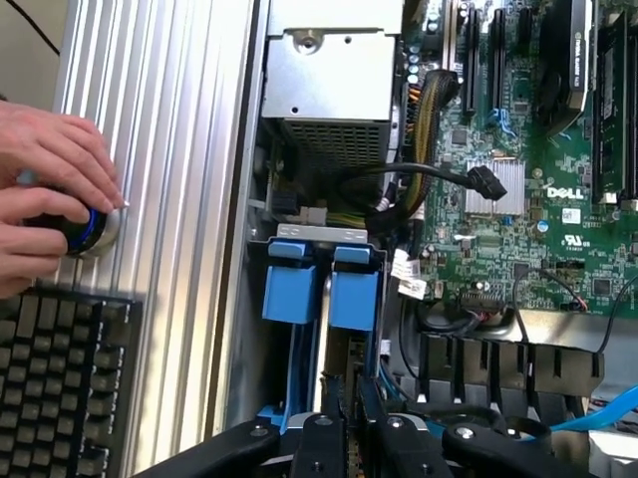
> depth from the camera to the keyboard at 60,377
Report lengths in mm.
It's 335 mm away.
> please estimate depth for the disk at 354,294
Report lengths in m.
0.187 m from the camera.
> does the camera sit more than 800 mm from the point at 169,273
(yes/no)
no
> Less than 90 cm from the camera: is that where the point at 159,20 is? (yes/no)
yes
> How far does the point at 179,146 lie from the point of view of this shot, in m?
0.386 m from the camera.
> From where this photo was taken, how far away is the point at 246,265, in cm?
Looks like 19.3 cm.
